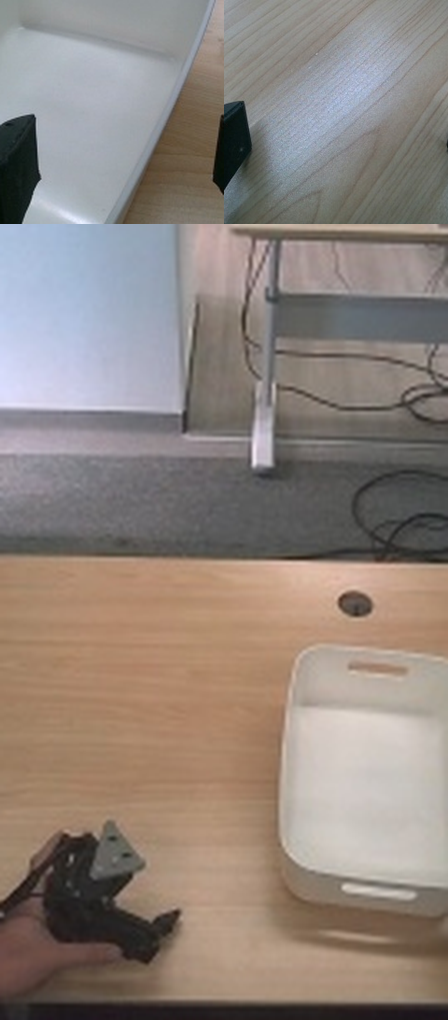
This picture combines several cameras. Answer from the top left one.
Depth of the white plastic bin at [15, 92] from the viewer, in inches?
Around 10.1 inches.
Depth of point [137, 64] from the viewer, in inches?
Around 10.9 inches.
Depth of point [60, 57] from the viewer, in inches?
Around 11.2 inches.
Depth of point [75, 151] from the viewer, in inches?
Around 8.5 inches.
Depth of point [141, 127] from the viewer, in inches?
Around 9.0 inches.
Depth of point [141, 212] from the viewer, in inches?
Around 7.4 inches.
